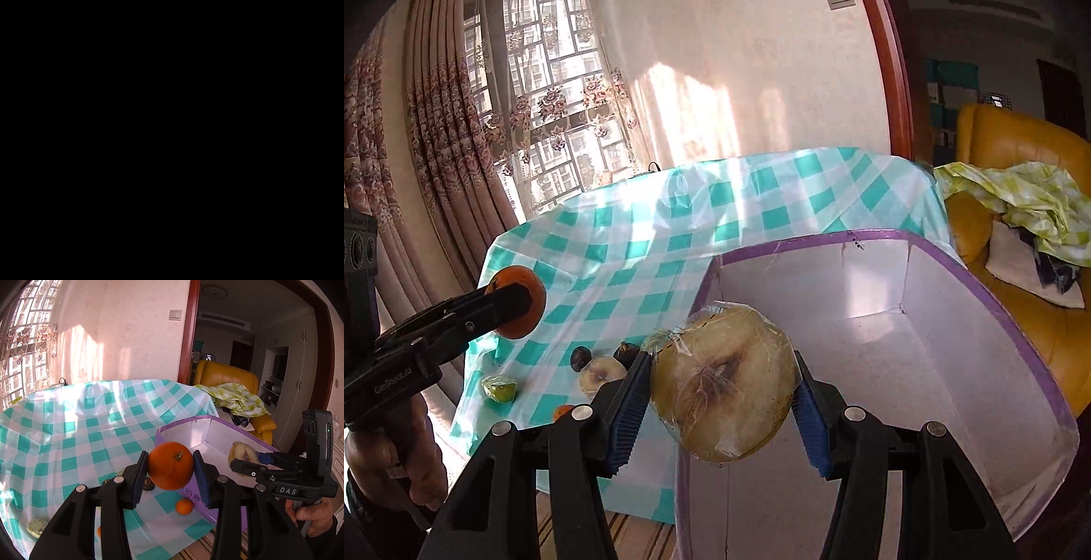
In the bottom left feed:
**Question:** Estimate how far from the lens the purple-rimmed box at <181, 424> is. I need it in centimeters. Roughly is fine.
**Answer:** Around 41 centimeters.

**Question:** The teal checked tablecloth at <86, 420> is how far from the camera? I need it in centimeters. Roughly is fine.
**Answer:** It's 51 centimeters away.

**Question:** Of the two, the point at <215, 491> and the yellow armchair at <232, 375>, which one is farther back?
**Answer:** It's the yellow armchair at <232, 375>.

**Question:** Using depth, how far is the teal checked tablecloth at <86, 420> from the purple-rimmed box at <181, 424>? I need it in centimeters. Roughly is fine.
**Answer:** Looks like 43 centimeters.

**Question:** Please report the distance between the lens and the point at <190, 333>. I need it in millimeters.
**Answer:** It's about 744 millimeters away.

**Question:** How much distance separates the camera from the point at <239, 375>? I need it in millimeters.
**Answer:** Approximately 1352 millimeters.

